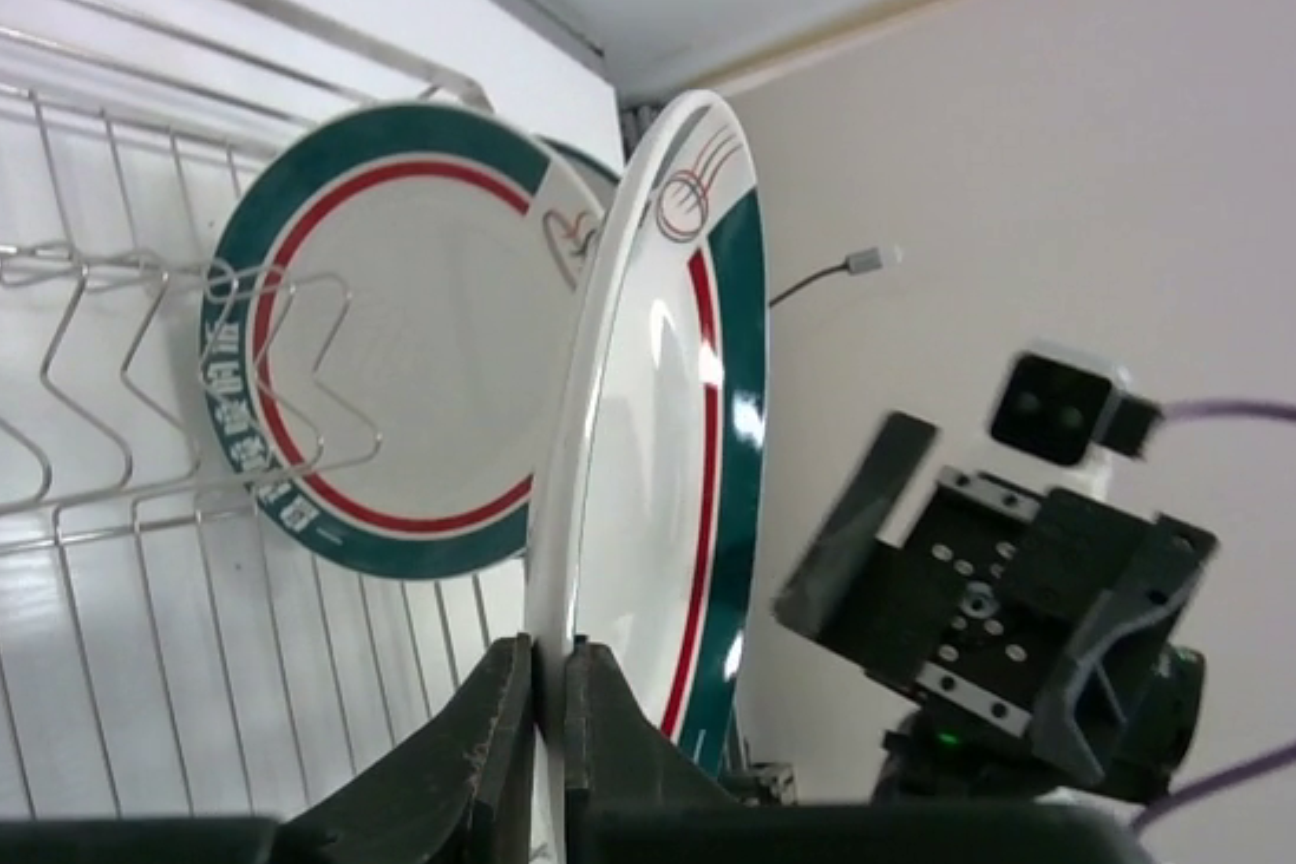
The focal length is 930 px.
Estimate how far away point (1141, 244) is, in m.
0.847
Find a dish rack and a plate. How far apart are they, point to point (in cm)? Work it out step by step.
Dish rack: at (79, 629), depth ≈ 36.3 cm
Plate: at (388, 305), depth ≈ 39.4 cm
Gap across the image ≈ 17.8 cm
Depth gap = 39.4 - 36.3 = 3.1 cm
Total distance = sqrt(gap across the image^2 + depth gap^2) = sqrt(17.8^2 + 3.1^2) = 18.1 cm
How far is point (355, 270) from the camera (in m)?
0.393
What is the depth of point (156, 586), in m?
0.397
